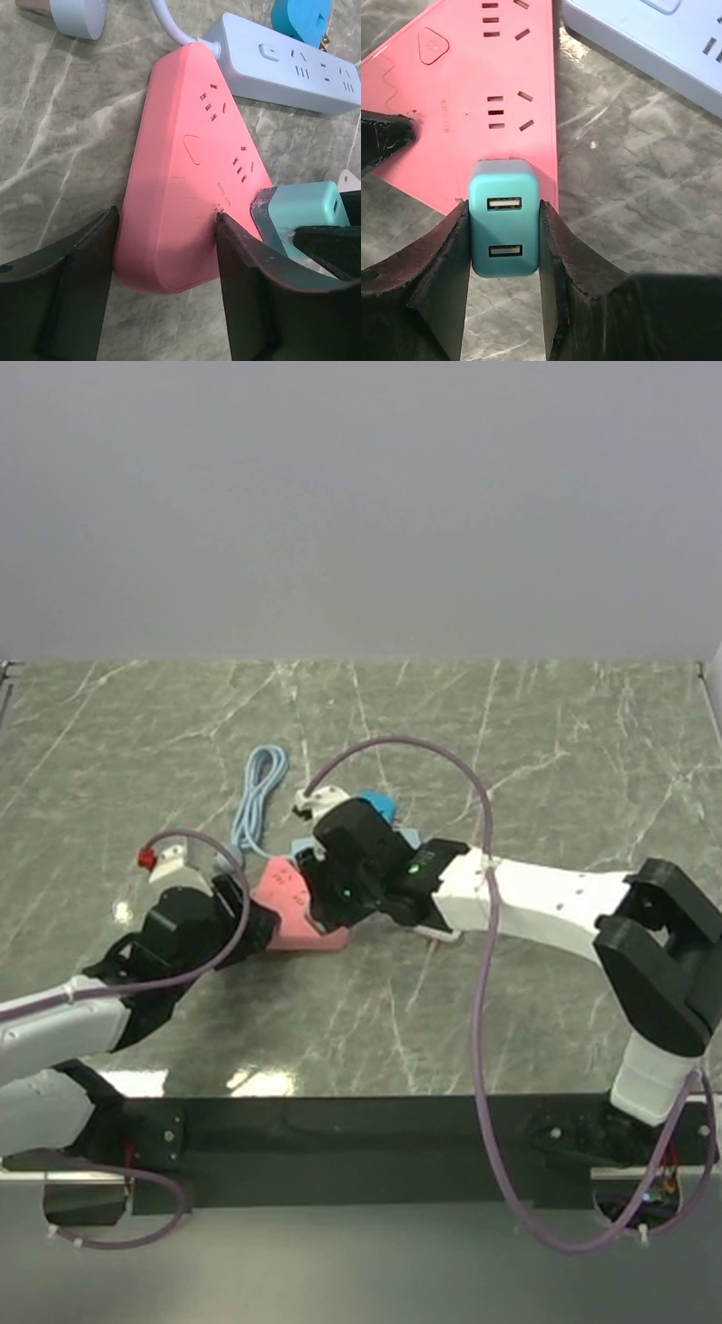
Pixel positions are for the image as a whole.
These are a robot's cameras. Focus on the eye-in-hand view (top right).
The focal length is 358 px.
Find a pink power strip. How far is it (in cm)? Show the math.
Pixel: (484, 69)
Opposite edges: (433, 4), (440, 213)
Size in the image = √((440 - 433)² + (213 - 4)²) = 209 px
Actual size ≈ 9.7 cm
Depth = focal length · actual size / size in the image = 358 · 9.7 / 209 = 16.6 cm
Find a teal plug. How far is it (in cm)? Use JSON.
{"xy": [504, 219], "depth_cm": 13.1}
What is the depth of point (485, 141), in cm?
16.7
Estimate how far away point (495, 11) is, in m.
0.16
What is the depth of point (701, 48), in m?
0.15
